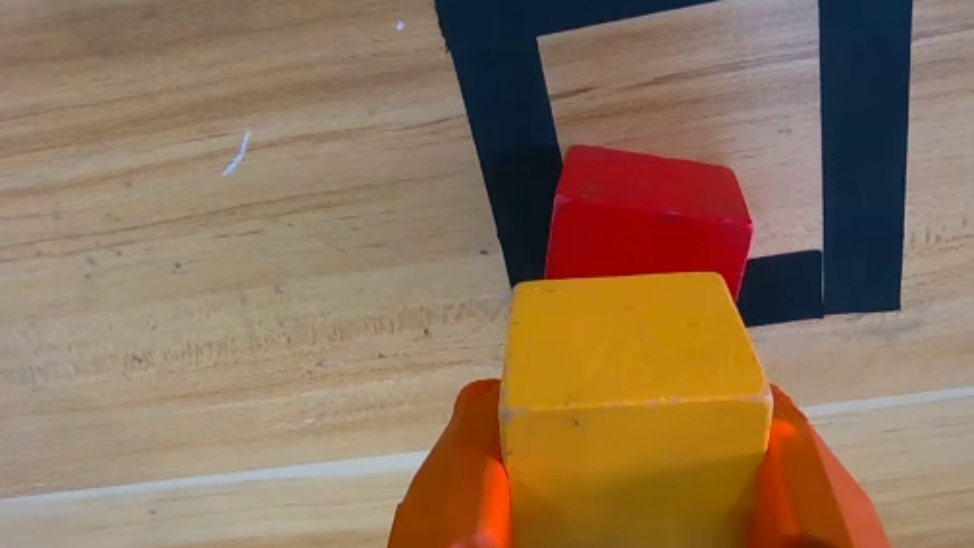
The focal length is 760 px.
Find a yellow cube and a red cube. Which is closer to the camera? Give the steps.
Yellow cube: at (637, 398), depth ≈ 11.4 cm
Red cube: at (633, 213), depth ≈ 15.0 cm
Compare the depths: 11.4 < 15.0
Closer: yellow cube
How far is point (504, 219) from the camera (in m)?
0.192
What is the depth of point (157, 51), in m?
0.174
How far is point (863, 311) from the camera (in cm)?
20.1
